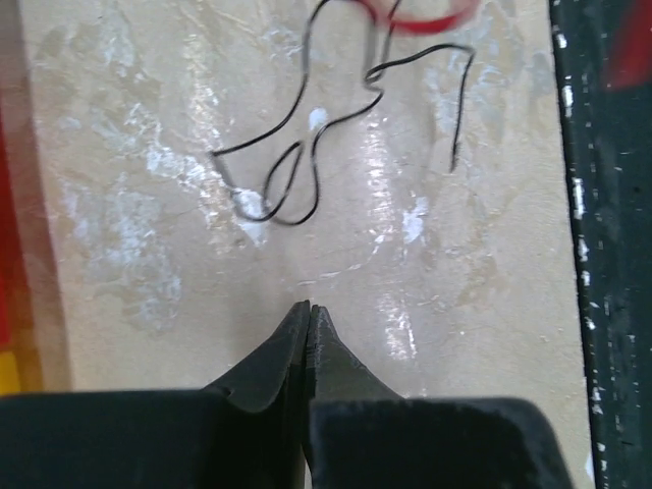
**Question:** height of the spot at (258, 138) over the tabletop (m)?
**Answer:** 0.000 metres

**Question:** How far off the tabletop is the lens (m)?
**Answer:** 0.166 metres

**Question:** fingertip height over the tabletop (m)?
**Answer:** 0.019 metres

